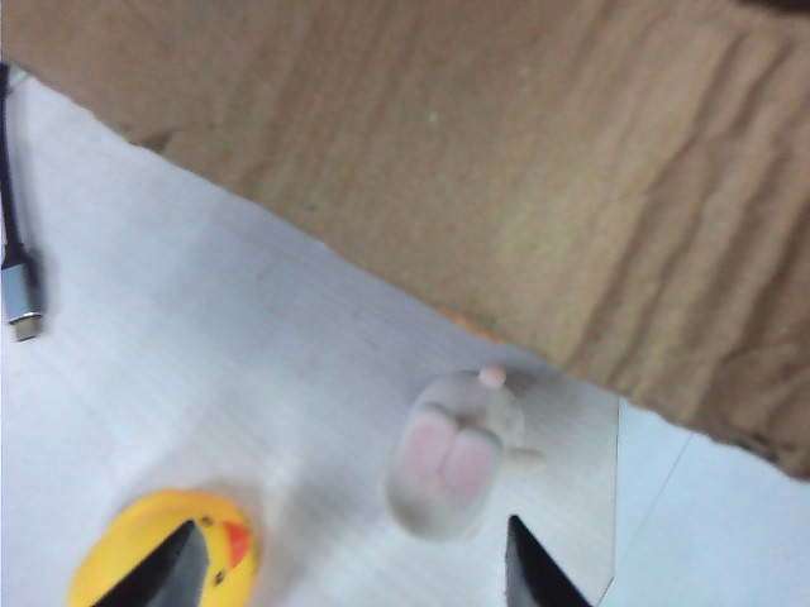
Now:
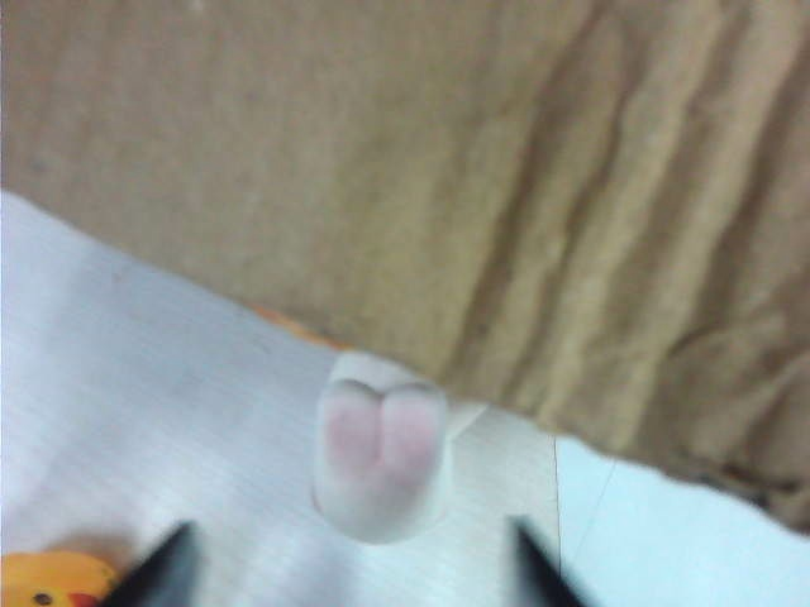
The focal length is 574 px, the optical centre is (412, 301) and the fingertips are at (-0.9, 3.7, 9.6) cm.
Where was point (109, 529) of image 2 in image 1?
[242, 480]
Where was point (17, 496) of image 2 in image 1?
[170, 445]
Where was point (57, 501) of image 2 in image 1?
[201, 452]
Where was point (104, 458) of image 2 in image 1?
[241, 421]
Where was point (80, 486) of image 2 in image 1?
[220, 442]
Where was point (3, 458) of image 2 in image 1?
[160, 413]
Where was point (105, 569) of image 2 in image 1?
[243, 512]
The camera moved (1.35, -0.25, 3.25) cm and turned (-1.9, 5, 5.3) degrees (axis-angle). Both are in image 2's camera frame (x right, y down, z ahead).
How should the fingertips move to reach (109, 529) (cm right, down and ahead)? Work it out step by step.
In image 1: (242, 480)
Lens distortion: small
Corrected for the turn = (242, 480) rotated by (1.9, -5, -5.3) degrees = (205, 482)
Disparity in x = 205 − 109 = 96 px
Pixels from centre = 205 − 412 = -207 px
Depth = (focal length × move right − pixels from centre × move ahead) / disparity = (574 × 1.35 − (-207) × 3.25) / 96 = (774.9 − (-672.75)) / 96 = 1447.65 / 96 = 15.1 cm
Right of the camera = (x − centre x) × depth / focal length = (109 − 412) × 15.1 / 574 = -8.0 cm
Down from the camera = (y − centre y) × depth / focal length = (529 − 301) × 15.1 / 574 = 6.0 cm
From the fingertips = (right, down, depth) − fingertips = (-8.0, 6.0, 15.1) − (-0.9, 3.7, 9.6) = (-7.1, 2.3, 5.5) cm
Between the fingers? no
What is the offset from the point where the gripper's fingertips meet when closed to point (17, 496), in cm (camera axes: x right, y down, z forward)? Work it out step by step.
In image 1: (170, 445)
Lens distortion: small
Corrected for the turn = (170, 445) rotated by (1.9, -5, -5.3) degrees = (125, 455)
Disparity in x = 125 − 17 = 108 px
Pixels from centre = 125 − 412 = -287 px
Depth = (focal length × move right − pixels from centre × move ahead) / disparity = (574 × 1.35 − (-287) × 3.25) / 108 = (774.9 − (-932.75)) / 108 = 1707.65 / 108 = 15.8 cm
Right of the camera = (x − centre x) × depth / focal length = (17 − 412) × 15.8 / 574 = -10.9 cm
Down from the camera = (y − centre y) × depth / focal length = (496 − 301) × 15.8 / 574 = 5.4 cm
From the fingertips = (right, down, depth) − fingertips = (-10.9, 5.4, 15.8) − (-0.9, 3.7, 9.6) = (-10.0, 1.7, 6.2) cm
Between the fingers? no
